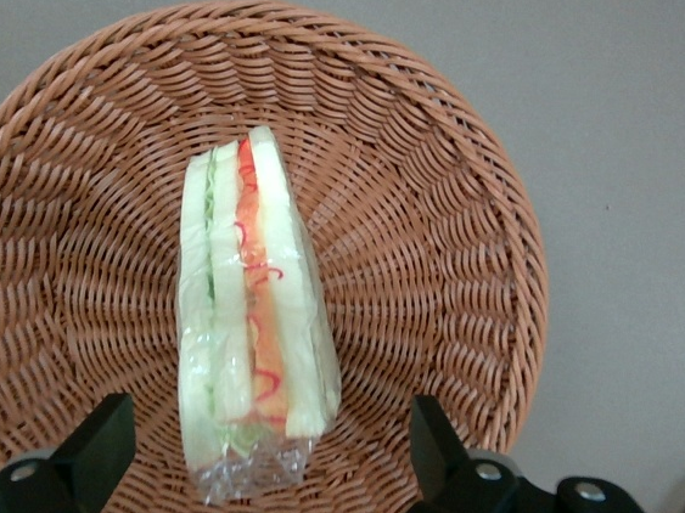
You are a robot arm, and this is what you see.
The basket at (428, 197): still ahead of the fingertips after they advance 0.048 meters in the direction they face?
yes

The sandwich at (247, 305): still ahead of the fingertips after they advance 0.03 meters in the direction they face?
no

how about the sandwich at (247, 305), up or down from the gripper's centerline in the gripper cam?
up

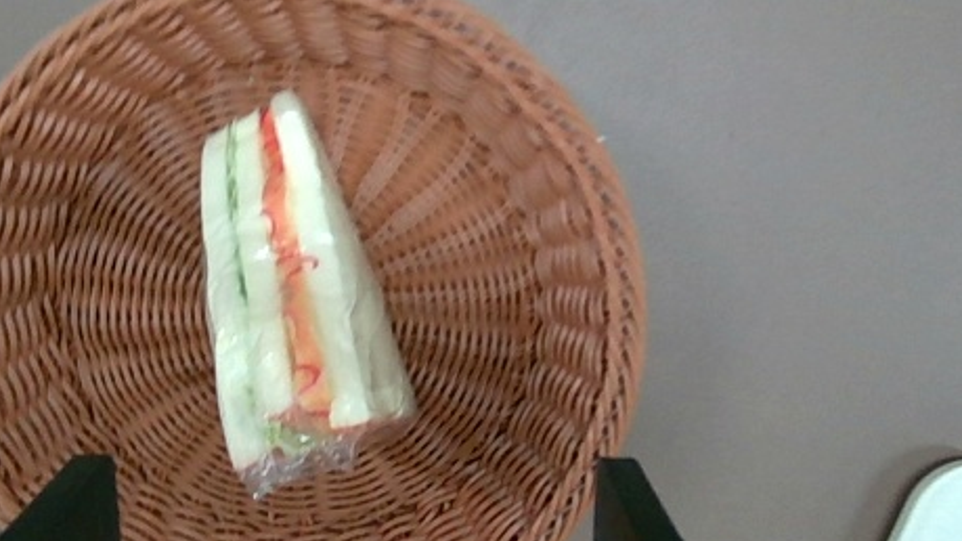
The basket at (470, 263): still ahead of the fingertips after they advance 0.3 meters in the direction they face?
no

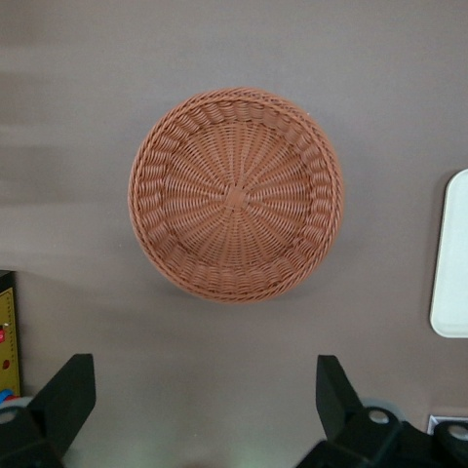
The basket at (237, 194): still ahead of the fingertips after they advance 0.53 meters in the direction they face?
no

